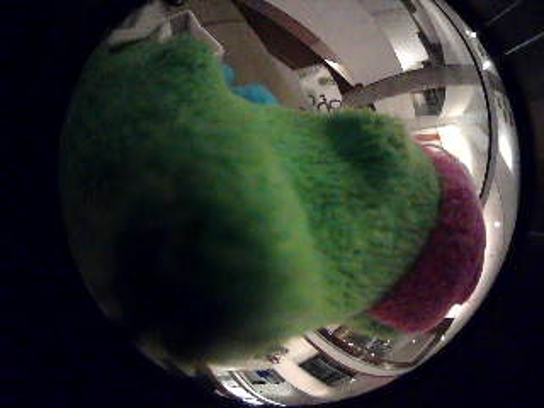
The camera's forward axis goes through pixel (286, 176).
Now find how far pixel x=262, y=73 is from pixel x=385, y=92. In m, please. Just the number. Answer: 4.55
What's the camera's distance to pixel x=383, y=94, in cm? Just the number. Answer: 302
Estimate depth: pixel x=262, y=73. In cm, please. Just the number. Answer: 39
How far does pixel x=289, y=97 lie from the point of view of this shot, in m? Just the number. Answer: 0.47
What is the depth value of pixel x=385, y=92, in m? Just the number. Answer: 2.94
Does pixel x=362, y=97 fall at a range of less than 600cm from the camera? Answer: yes
